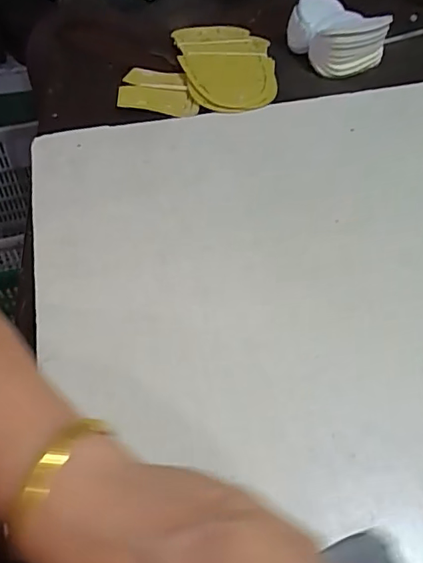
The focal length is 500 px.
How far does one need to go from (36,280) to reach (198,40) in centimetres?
38.6

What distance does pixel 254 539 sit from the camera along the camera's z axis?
18.3cm

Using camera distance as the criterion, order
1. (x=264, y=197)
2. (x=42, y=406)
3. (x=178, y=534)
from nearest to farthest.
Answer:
(x=178, y=534) → (x=42, y=406) → (x=264, y=197)

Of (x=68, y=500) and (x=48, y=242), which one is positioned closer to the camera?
(x=68, y=500)

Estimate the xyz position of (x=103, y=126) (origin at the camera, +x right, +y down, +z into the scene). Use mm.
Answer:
(-104, -148, 485)

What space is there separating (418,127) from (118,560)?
18.32 inches

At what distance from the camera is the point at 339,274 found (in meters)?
0.370

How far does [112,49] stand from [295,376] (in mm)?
477

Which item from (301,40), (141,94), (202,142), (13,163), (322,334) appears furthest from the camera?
(13,163)

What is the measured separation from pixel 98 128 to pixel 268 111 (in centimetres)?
17.2

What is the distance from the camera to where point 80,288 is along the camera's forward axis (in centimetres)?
35.5

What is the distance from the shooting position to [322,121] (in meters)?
0.503

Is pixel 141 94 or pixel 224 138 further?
pixel 141 94

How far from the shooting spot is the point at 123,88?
52.8cm

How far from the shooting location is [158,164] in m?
0.452

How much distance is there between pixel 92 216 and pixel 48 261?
58 mm

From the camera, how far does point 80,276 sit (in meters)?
0.363

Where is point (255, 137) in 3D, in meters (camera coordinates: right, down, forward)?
(0.042, -0.138, 0.486)

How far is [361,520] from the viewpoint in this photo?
10.01 inches

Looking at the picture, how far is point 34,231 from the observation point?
1.274 ft

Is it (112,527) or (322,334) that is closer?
(112,527)

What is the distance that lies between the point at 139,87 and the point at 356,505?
0.450m

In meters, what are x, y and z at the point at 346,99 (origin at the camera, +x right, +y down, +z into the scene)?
(0.140, -0.189, 0.532)
